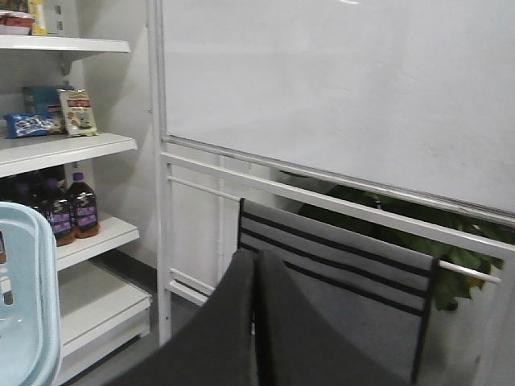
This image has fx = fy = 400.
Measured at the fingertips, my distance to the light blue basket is 32.6 centimeters.
